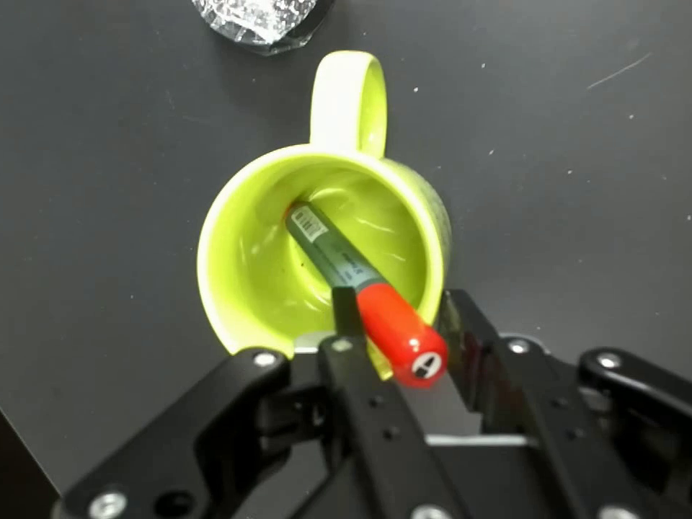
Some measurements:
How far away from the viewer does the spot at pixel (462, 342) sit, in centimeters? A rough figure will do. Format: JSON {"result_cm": 15}
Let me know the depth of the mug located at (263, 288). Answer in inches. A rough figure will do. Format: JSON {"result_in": 8}
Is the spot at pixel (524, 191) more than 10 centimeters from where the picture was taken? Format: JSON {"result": true}
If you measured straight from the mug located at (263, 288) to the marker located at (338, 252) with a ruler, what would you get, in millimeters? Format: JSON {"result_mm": 39}
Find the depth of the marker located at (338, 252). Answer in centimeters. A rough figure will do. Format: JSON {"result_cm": 19}
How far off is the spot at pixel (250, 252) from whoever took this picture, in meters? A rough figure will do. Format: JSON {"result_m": 0.20}
